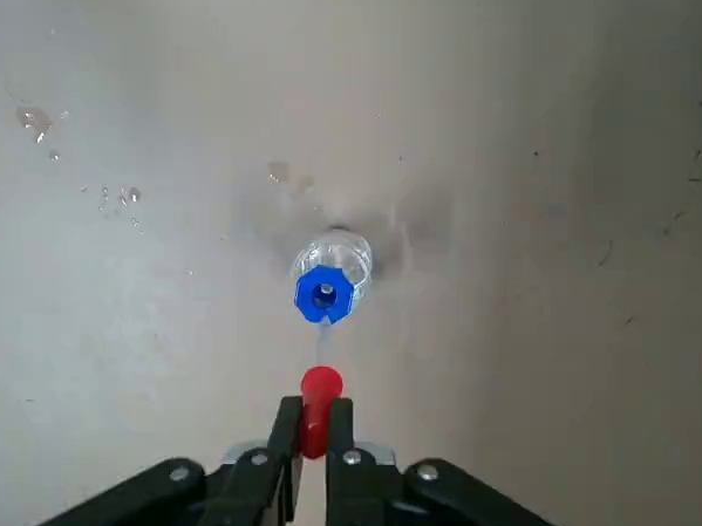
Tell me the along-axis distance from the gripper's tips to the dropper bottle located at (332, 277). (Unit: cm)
12.1 centimeters
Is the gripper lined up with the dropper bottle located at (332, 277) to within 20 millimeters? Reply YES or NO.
NO
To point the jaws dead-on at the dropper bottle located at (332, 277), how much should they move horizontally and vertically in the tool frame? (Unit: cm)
0.1 centimeters right, 3.1 centimeters up
